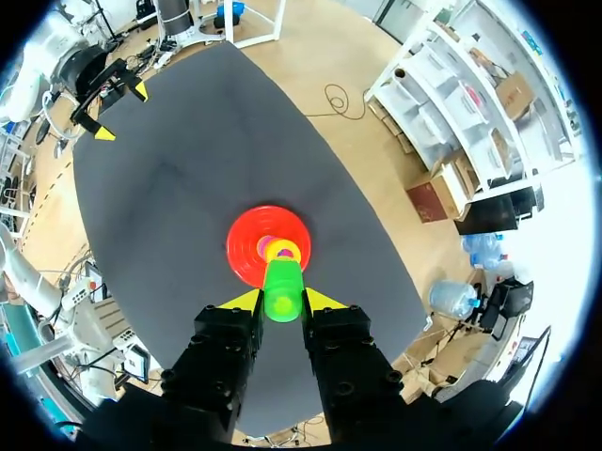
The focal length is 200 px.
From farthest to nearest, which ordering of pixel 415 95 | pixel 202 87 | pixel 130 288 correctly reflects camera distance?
1. pixel 415 95
2. pixel 202 87
3. pixel 130 288

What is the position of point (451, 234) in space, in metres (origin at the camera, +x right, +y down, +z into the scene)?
(1.458, 0.135, 1.355)

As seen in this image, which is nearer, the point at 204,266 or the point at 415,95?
the point at 204,266

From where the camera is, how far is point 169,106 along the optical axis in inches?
16.14

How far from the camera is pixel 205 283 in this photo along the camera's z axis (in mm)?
386

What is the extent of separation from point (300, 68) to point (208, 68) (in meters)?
1.260

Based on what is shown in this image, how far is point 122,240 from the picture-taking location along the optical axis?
362 millimetres

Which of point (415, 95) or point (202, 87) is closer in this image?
point (202, 87)

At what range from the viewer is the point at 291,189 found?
430mm

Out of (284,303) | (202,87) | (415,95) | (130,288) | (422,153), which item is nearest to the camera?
(284,303)

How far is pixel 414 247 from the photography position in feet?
4.223

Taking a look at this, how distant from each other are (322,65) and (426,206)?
147.3cm

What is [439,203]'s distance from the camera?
3.528ft

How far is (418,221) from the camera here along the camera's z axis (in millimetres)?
1313

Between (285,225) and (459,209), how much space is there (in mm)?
1234

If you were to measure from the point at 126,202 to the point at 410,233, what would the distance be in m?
1.606

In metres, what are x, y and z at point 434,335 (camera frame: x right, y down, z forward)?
(1.265, 1.026, 1.177)

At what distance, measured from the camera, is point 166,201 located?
39.0 centimetres

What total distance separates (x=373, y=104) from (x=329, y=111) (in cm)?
44.1

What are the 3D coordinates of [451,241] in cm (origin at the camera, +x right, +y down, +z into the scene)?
(145.8, 19.4, 135.0)

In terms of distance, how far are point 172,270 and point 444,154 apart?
1.780 m

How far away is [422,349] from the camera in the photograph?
3.777ft
